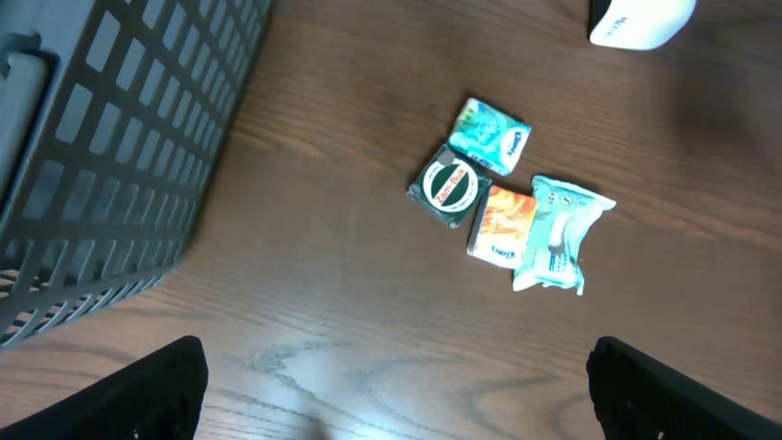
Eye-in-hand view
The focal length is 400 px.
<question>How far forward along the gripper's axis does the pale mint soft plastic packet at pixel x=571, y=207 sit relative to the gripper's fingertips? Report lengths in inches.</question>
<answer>Estimated 11.6 in.</answer>
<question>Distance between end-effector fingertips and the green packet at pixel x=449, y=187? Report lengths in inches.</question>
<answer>roughly 12.6 in</answer>
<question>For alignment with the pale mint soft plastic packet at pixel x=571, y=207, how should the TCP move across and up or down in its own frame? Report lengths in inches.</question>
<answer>It's 7.0 in right and 3.6 in down in the gripper's frame.</answer>
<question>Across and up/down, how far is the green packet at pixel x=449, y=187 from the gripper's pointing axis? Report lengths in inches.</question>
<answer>The sideways and vertical offset from the gripper's axis to the green packet at pixel x=449, y=187 is 2.2 in right and 3.0 in down.</answer>
